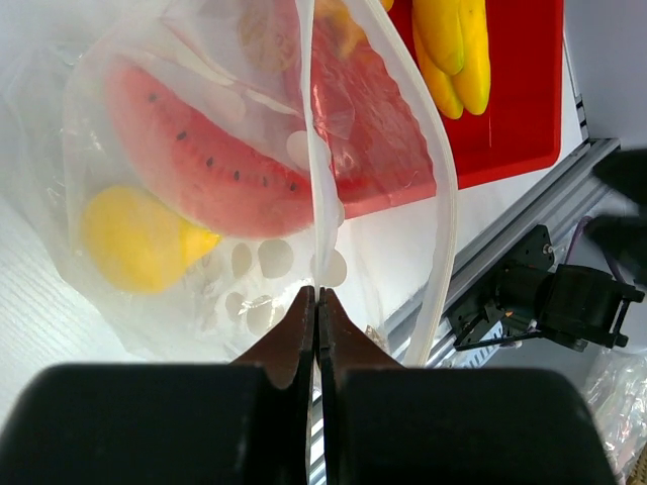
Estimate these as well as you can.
Which is further off, the spot at pixel 389,327 or the yellow banana @ 455,45?
=> The spot at pixel 389,327
Which of these is closer to the viewer: the spot at pixel 522,205 or the spot at pixel 363,274?
=> The spot at pixel 363,274
What is the depth value of the spot at pixel 584,190?
=> Approx. 58.8 centimeters
Depth to the spot at pixel 239,57, please.
=> Approx. 31.5 centimeters
